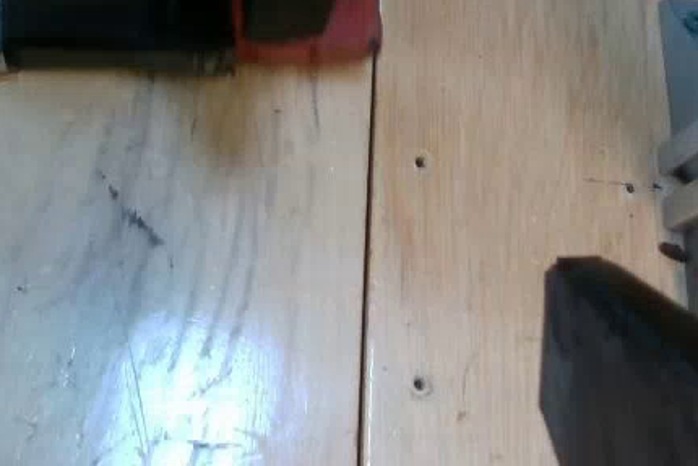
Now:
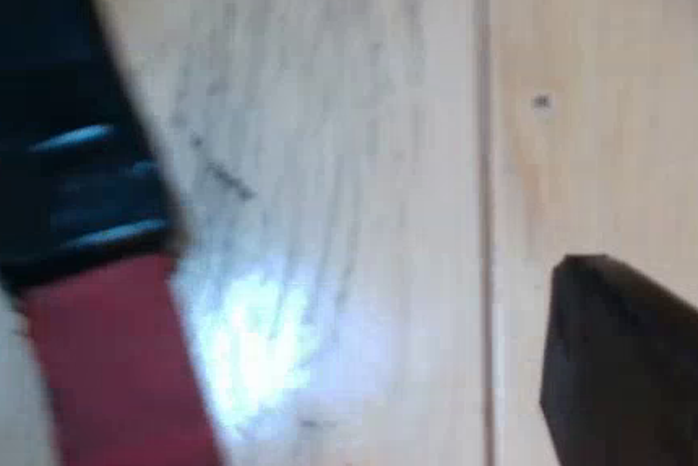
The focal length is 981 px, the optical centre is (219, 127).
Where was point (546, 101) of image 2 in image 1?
[422, 162]
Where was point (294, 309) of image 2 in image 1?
[193, 342]
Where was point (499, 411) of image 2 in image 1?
[369, 437]
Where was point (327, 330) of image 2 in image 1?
[221, 362]
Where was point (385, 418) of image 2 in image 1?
[268, 441]
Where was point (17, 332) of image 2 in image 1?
out of view
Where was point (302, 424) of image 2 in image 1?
[196, 446]
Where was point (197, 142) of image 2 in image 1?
[114, 193]
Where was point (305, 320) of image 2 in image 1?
[202, 353]
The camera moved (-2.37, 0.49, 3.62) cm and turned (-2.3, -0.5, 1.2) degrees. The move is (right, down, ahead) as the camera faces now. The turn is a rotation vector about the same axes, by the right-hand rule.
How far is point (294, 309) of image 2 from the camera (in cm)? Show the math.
In image 1: (193, 342)
Lens distortion: small
Corrected for the turn = (193, 342) rotated by (2.3, 0.5, -1.2) degrees = (206, 301)
Disparity in x = 206 - 294 = -88 px
Pixels from centre = 206 - 219 = -13 px
Depth = (focal length · move right - pixels from centre · move ahead) / disparity = (981 · (-2.37) - (-13) · 3.62) / (-88) = (-2324.97 - (-47.06)) / (-88) = -2277.91 / (-88) = 25.9 cm
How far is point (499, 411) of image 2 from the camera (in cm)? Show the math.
In image 1: (369, 437)
Lens distortion: small
Corrected for the turn = (369, 437) rotated by (2.3, 0.5, -1.2) degrees = (382, 391)
Disparity in x = 382 - 499 = -117 px
Pixels from centre = 382 - 219 = 163 px
Depth = (focal length · move right - pixels from centre · move ahead) / disparity = (981 · (-2.37) - 163 · 3.62) / (-117) = (-2324.97 - 590.06) / (-117) = -2915.03 / (-117) = 24.9 cm
